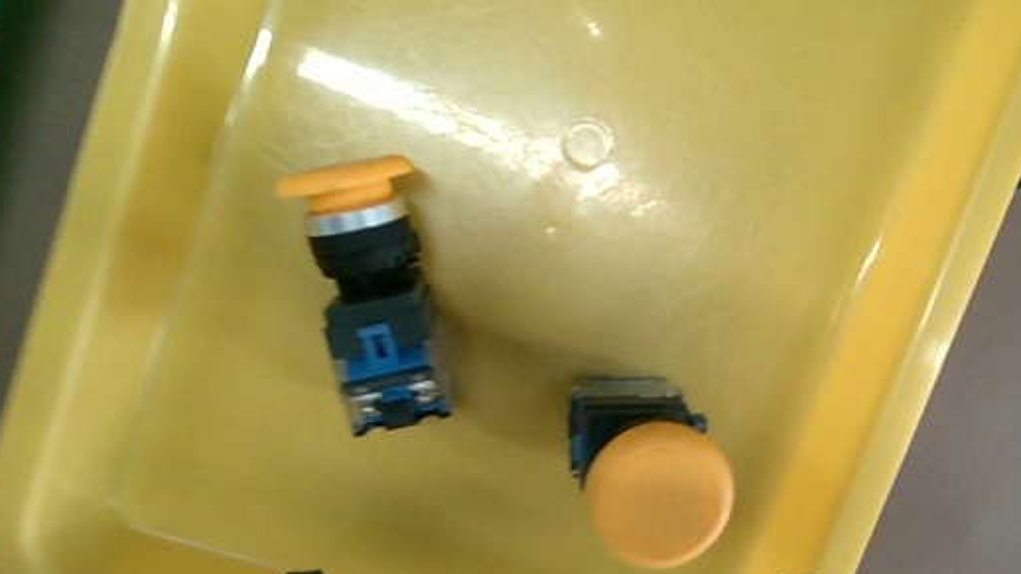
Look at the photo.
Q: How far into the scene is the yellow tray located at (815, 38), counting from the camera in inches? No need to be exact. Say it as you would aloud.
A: Ten inches.
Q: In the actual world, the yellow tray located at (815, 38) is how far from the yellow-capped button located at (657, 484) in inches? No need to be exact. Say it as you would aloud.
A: Six inches.
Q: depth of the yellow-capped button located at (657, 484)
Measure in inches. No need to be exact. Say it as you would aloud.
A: Eight inches.
